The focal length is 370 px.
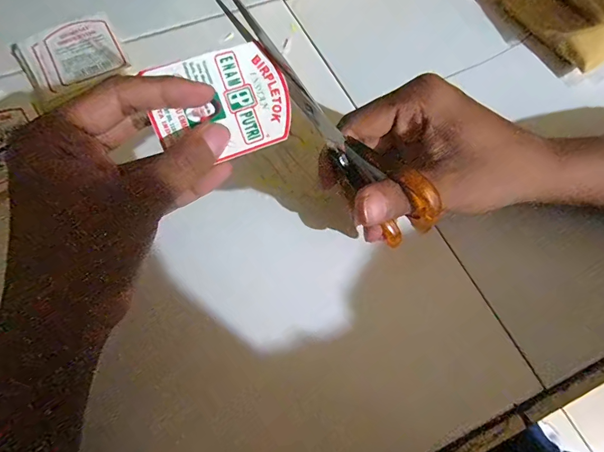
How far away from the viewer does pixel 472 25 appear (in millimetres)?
450

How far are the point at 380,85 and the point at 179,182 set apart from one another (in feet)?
1.518

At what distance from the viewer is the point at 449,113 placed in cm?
19.7

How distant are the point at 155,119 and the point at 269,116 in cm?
5.9

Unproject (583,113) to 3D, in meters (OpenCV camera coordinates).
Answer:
(0.245, -0.098, 0.321)

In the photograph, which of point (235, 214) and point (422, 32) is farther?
point (422, 32)

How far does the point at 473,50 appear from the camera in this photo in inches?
18.49

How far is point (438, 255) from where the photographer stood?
262 millimetres

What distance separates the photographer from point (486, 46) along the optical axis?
0.456 metres

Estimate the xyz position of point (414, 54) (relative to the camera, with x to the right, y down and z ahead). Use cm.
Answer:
(15.9, -24.3, 51.9)

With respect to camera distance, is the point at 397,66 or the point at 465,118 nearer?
the point at 465,118

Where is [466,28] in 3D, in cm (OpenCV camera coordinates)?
(20.4, -24.6, 45.6)

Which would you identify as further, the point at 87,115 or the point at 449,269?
the point at 449,269

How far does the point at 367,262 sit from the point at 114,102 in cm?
18.9

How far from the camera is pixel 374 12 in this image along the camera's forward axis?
507 millimetres

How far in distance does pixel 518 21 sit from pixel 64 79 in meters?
0.416

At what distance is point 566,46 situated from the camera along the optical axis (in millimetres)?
324

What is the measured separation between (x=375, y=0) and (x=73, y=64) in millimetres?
386

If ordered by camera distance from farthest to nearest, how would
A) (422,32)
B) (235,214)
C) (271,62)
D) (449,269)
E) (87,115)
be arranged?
1. (422,32)
2. (235,214)
3. (449,269)
4. (271,62)
5. (87,115)

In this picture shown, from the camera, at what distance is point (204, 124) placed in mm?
193

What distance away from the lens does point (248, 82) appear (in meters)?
0.195

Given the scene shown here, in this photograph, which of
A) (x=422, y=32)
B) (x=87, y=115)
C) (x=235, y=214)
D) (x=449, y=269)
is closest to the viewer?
(x=87, y=115)

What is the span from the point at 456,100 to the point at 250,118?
112 millimetres
